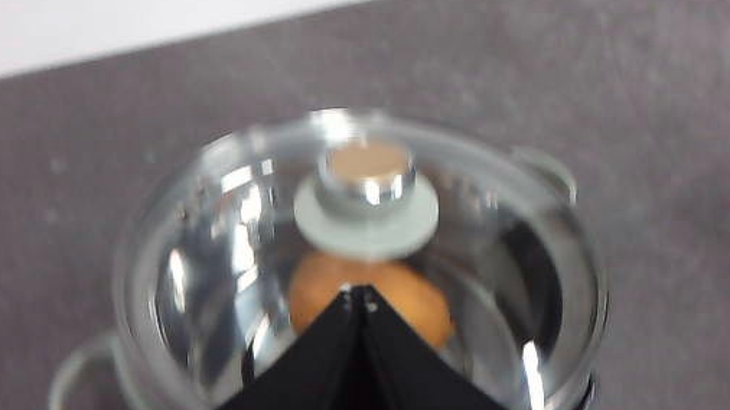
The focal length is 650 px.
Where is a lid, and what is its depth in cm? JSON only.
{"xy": [316, 204], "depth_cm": 31.5}
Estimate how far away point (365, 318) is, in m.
0.11
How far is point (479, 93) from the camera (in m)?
0.71
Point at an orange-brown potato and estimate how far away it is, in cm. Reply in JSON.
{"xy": [320, 275], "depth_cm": 36.9}
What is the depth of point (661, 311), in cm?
47.9
